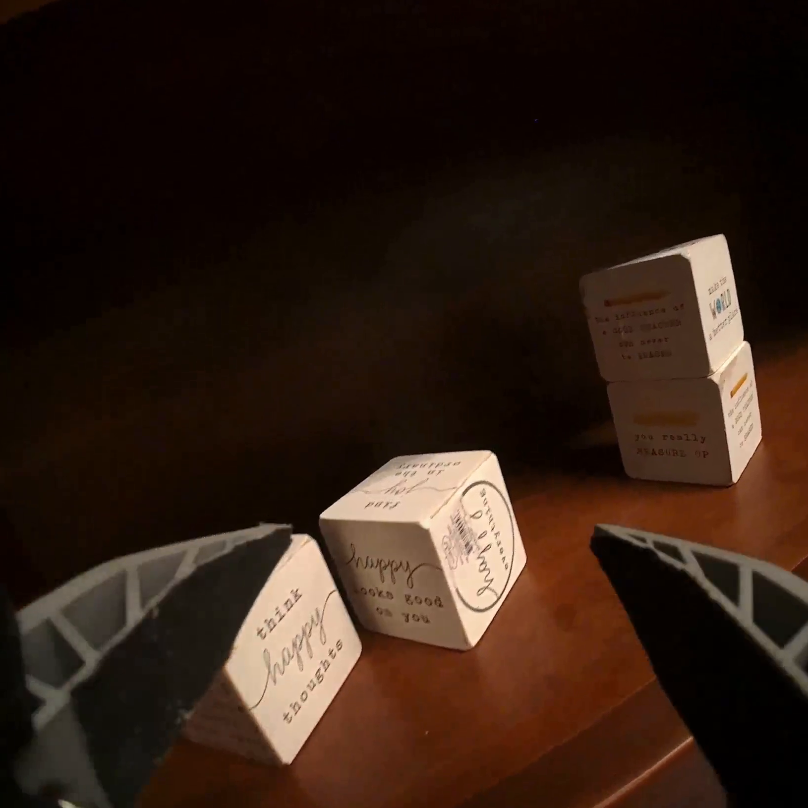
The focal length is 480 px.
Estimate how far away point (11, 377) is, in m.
0.330
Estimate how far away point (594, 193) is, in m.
0.483
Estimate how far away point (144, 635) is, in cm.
6.7
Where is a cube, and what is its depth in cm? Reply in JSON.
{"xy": [423, 543], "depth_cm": 22.0}
